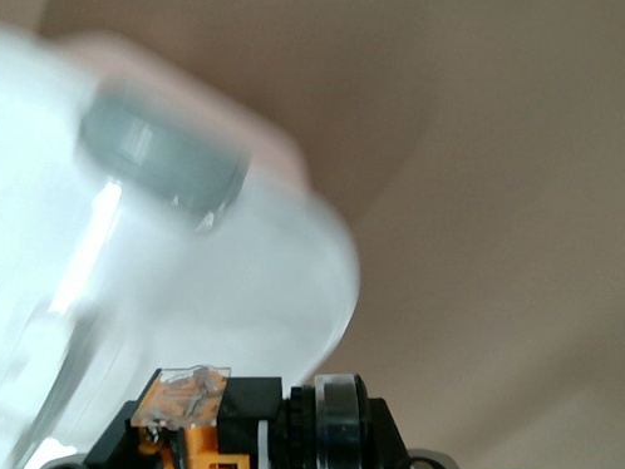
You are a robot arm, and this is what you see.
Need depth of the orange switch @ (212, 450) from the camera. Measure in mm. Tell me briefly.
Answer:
123 mm.
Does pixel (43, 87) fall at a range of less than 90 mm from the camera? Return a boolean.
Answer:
False
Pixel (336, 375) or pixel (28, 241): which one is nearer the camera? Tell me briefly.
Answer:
Going with pixel (336, 375).
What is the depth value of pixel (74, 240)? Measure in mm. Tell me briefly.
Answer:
Around 224 mm.
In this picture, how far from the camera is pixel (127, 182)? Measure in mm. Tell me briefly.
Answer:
I'd say 196 mm.
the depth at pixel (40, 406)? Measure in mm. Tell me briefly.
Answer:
The camera is 283 mm from pixel (40, 406).
